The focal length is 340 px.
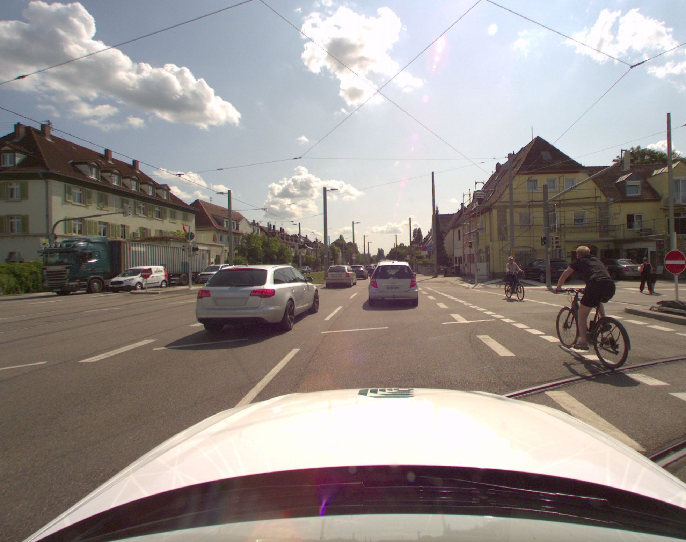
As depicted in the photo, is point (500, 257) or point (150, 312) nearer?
point (150, 312)

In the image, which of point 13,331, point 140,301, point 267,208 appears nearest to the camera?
point 13,331

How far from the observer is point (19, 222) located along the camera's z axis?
36.5 metres

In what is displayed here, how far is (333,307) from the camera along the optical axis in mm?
11282

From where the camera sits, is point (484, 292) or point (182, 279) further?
point (182, 279)

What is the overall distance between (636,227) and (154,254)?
134 feet

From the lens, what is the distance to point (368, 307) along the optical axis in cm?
1116

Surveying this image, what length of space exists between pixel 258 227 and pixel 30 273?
5481 centimetres

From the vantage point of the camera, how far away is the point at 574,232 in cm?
2647

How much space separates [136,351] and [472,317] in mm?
7287

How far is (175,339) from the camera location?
6.99 m

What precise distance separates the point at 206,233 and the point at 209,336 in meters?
58.2

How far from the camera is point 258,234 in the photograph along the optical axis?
247 feet

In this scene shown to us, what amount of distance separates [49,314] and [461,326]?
13.7 metres

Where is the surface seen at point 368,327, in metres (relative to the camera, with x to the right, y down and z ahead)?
(0.61, 1.24, 7.52)

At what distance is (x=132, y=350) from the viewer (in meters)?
6.18

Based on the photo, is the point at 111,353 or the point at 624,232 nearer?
the point at 111,353

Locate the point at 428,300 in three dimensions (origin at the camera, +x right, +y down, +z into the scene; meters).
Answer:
(3.40, 1.14, 12.91)

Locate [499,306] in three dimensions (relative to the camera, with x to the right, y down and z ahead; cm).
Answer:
(519, 115, 1064)

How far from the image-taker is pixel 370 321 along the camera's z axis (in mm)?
8291

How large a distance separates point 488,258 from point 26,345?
1179 inches

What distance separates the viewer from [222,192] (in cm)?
3359

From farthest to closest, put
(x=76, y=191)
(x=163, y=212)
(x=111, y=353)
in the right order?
(x=163, y=212), (x=76, y=191), (x=111, y=353)
